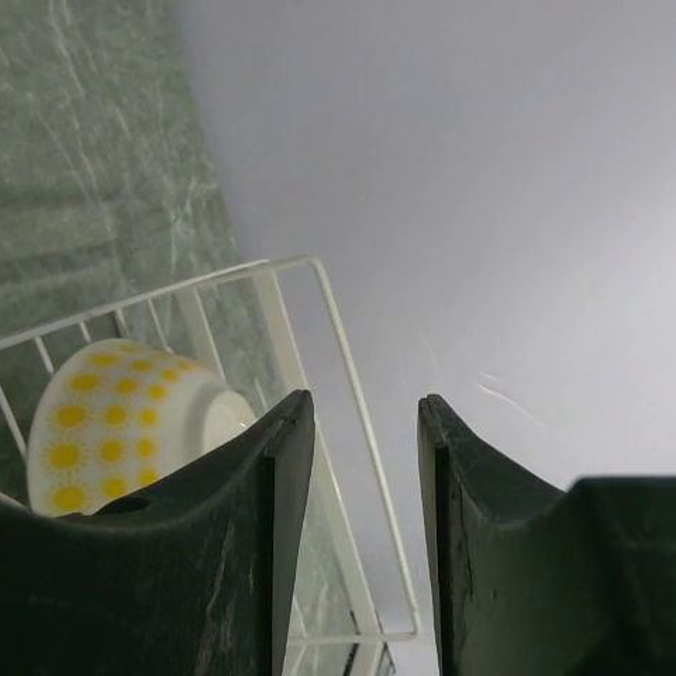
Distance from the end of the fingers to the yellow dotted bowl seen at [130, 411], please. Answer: ~0.129 m
